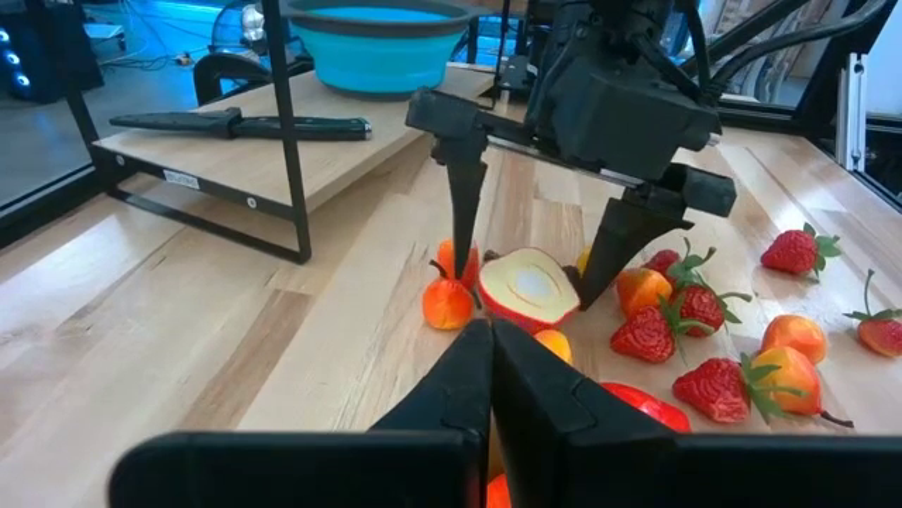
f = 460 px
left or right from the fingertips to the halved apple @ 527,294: right
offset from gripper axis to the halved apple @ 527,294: right: 0.032 metres; down: 0.056 metres
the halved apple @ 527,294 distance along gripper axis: 0.149 metres
